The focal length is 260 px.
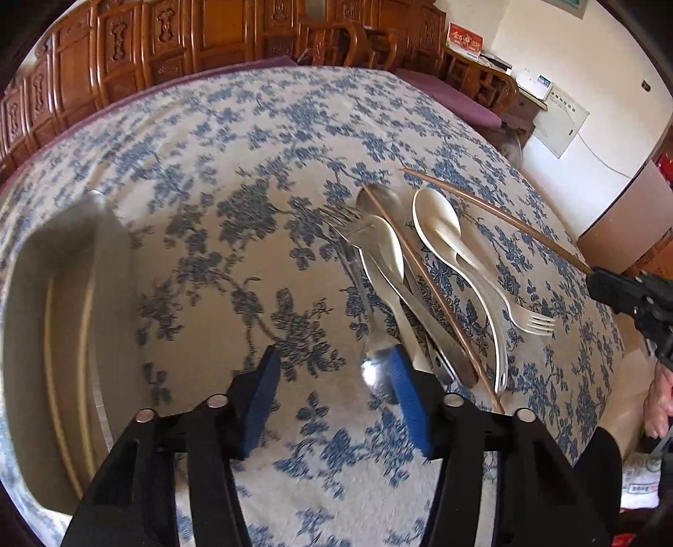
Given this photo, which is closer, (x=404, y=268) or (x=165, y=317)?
(x=165, y=317)

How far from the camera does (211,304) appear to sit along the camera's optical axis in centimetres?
15.4

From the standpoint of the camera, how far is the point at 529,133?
1.09 meters

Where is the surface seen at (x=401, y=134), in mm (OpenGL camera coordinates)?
(88, 203, -297)

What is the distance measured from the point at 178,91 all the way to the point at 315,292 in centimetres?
50.5

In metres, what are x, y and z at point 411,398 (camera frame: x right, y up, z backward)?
(0.026, -0.039, -0.082)

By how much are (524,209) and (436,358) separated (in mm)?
269

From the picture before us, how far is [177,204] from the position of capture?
188 millimetres

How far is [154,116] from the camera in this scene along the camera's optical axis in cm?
26.8

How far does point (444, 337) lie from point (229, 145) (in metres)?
0.28

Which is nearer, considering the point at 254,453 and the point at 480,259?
the point at 254,453

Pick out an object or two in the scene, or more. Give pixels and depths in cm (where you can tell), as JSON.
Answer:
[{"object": "cream plastic spoon", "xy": [438, 223], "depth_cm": 19.9}, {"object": "shiny steel spoon", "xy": [372, 366], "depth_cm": 14.5}, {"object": "cream plastic fork", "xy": [532, 322], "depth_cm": 17.9}, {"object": "blue-flowered tablecloth", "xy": [253, 139], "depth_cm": 24.4}, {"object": "grey rectangular organiser tray", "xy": [55, 316]}]

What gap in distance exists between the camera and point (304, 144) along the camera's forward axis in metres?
0.25

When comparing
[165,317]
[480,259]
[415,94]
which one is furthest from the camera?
[415,94]

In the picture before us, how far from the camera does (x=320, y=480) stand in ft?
0.37

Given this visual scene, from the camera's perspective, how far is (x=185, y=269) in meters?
0.16

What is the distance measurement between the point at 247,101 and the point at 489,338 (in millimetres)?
428

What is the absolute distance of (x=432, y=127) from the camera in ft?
1.10
